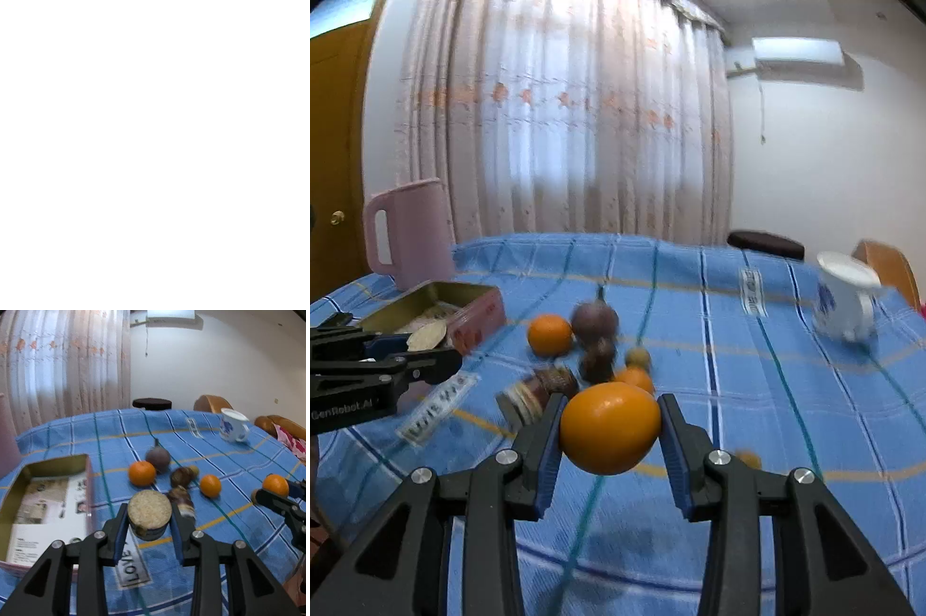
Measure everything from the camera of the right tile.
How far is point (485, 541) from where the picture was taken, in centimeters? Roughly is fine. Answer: 4 cm.
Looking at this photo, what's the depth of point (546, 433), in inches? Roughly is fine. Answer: 3 in.
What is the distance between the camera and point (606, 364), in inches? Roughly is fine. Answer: 10 in.
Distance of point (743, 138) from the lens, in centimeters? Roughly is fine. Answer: 209 cm.
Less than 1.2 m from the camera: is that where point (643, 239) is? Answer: Yep.
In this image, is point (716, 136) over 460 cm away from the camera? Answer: Nope.
